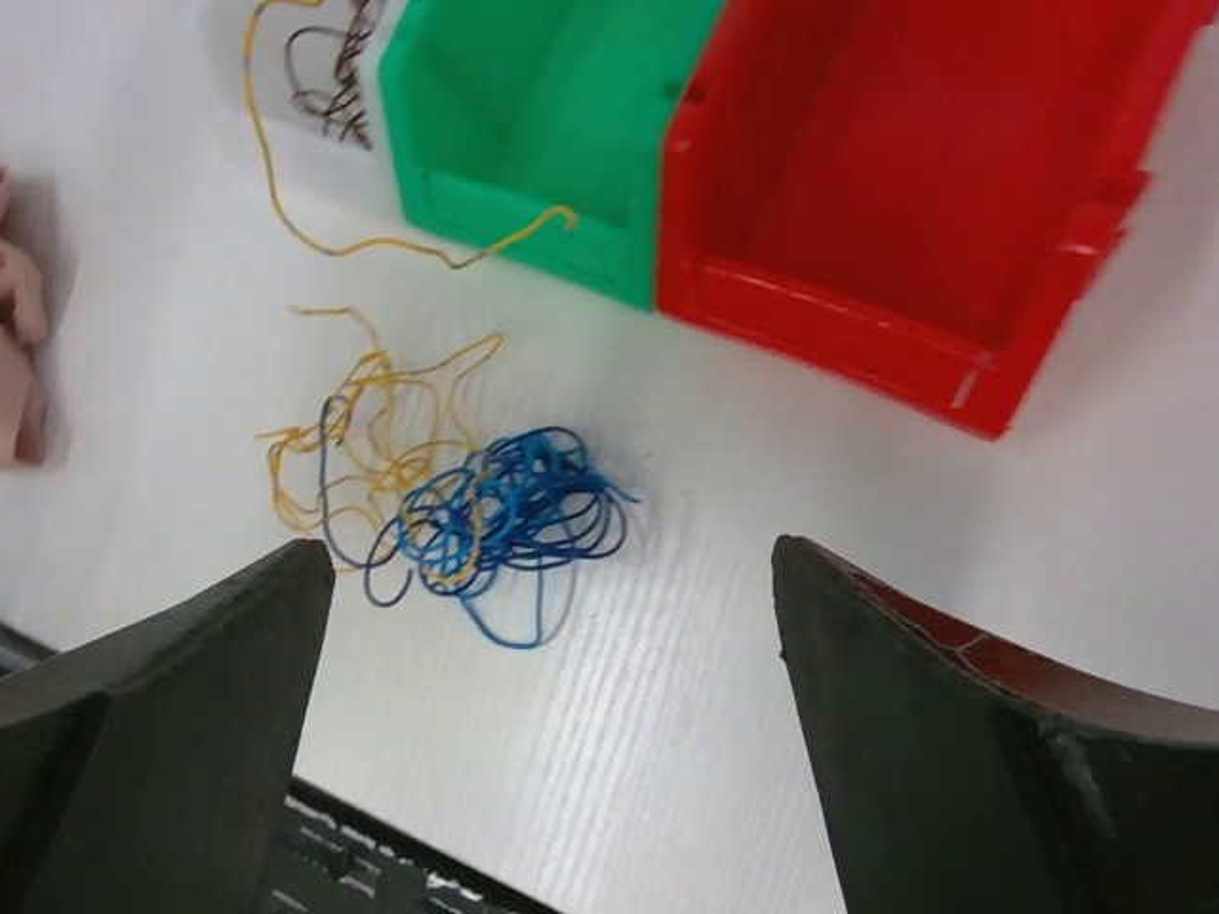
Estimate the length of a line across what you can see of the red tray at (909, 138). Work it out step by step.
Real span ≈ 12.2 cm
Edges: (699, 63), (1120, 225)
Span in pixels = √((1120 - 699)² + (225 - 63)²) = 451 px
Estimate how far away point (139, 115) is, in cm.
48.3
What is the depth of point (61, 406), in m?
0.468
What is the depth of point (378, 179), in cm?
34.2
